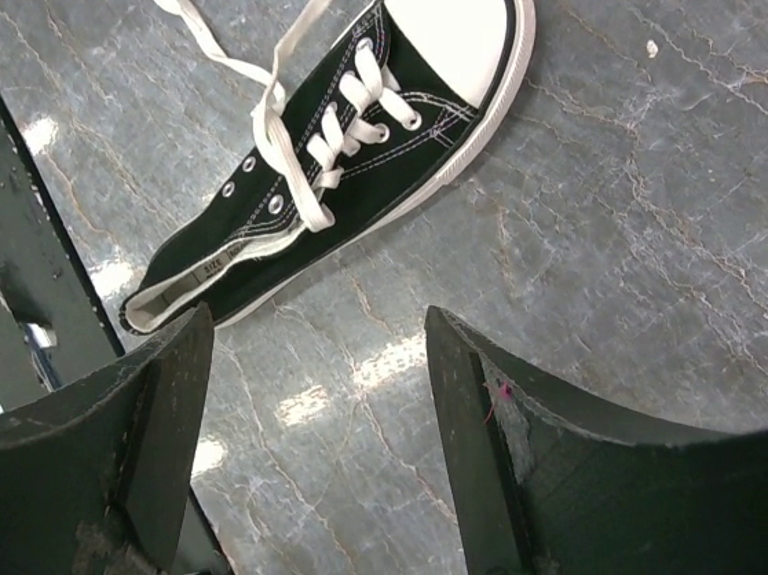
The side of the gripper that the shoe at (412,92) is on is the right.
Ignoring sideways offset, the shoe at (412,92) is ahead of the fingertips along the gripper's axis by 13.5 centimeters.
